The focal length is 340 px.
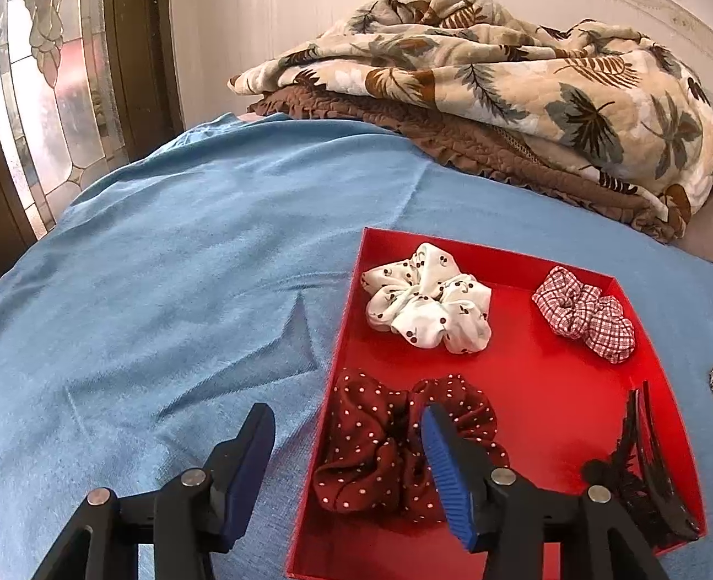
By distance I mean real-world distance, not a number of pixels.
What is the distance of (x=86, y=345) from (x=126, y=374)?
0.187 ft

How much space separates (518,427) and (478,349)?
0.056 metres

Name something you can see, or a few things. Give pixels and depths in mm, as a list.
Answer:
- red tray (561, 393): 191 mm
- white spotted scrunchie (428, 297): 208 mm
- red checked scrunchie (587, 312): 212 mm
- leaf-print blanket (490, 79): 419 mm
- blue cloth (158, 295): 240 mm
- maroon dotted scrunchie (395, 449): 126 mm

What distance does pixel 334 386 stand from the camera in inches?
5.98

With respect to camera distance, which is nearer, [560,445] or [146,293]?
[560,445]

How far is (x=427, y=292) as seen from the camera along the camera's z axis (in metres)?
0.214

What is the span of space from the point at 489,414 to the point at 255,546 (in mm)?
125

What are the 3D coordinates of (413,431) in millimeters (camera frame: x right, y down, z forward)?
(24, 59, 132)

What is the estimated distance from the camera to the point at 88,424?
0.481ft

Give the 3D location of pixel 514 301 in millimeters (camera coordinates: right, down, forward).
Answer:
(129, 7, 255)

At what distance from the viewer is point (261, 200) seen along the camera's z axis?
36.0 cm

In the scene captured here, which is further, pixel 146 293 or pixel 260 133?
pixel 260 133

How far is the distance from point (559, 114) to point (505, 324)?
37.0cm

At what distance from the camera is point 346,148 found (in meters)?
0.483

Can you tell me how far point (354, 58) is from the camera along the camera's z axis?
518 millimetres

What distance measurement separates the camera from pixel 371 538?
4.78 inches

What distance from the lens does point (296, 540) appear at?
0.095 meters

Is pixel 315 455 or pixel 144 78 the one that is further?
pixel 144 78
